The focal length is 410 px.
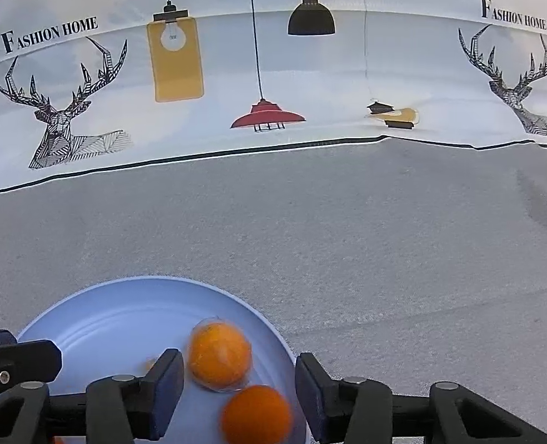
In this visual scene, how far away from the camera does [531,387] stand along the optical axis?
226 mm

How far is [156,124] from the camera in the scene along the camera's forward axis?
455 mm

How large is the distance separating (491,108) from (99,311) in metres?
0.524

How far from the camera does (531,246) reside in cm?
31.6

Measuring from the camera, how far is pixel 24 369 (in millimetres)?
131

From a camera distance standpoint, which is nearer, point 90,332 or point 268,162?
point 90,332

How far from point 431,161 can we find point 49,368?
37.9 centimetres

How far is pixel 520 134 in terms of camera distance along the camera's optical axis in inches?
18.09

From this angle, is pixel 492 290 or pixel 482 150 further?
pixel 482 150

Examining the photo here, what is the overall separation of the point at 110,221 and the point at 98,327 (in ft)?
0.379

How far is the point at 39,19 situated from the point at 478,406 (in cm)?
55.6

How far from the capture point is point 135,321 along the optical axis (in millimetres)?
259

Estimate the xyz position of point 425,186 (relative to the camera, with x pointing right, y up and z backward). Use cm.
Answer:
(14.2, 3.6, -37.2)

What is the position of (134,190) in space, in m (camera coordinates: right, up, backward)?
(-0.130, 0.031, -0.373)

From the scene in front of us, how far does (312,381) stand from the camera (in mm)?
106

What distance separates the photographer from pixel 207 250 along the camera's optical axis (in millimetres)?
318

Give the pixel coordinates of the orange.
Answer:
(256, 419)

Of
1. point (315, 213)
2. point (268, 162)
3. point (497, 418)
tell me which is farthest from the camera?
point (268, 162)
